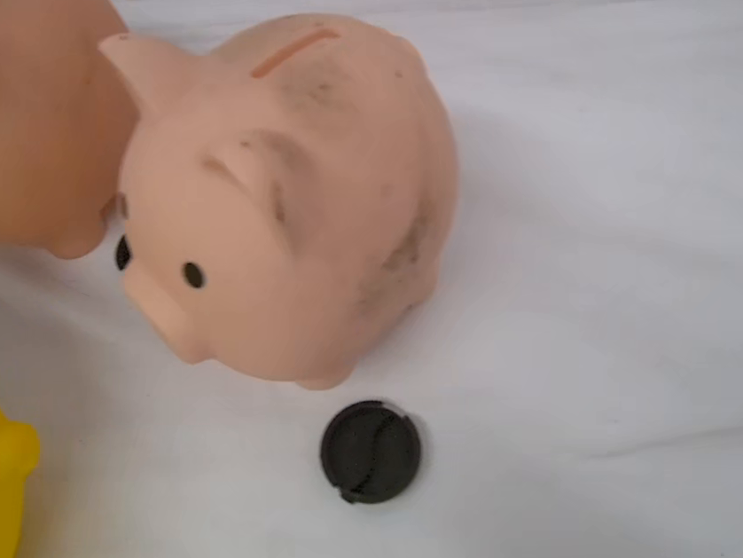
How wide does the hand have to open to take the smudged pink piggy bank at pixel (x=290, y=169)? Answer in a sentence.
For the smudged pink piggy bank at pixel (x=290, y=169), the width is 0.100 m.

